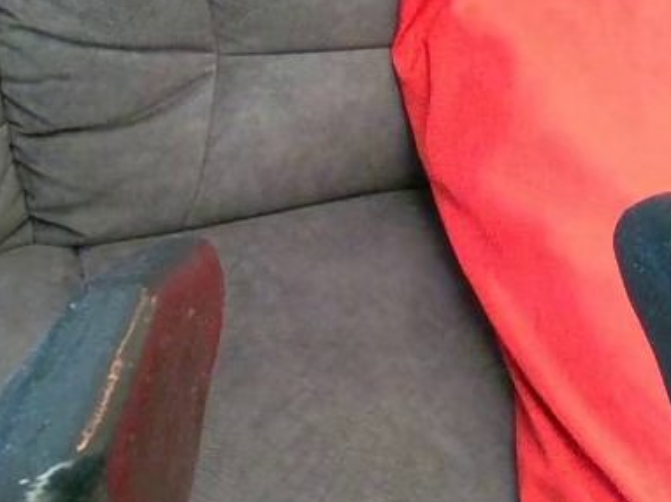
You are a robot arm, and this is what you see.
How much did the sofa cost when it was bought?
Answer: I can't tell what the sofa cost from a photo.
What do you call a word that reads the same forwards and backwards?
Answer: A palindrome
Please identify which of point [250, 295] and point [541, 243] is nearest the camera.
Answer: point [541, 243]
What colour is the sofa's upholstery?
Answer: The sofa's upholstery is a greyish brown.
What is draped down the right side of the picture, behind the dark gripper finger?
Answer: It is a piece of bright fabric, like a blanket or cover.
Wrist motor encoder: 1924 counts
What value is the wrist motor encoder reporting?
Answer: The wrist motor encoder is reporting 1924 counts.
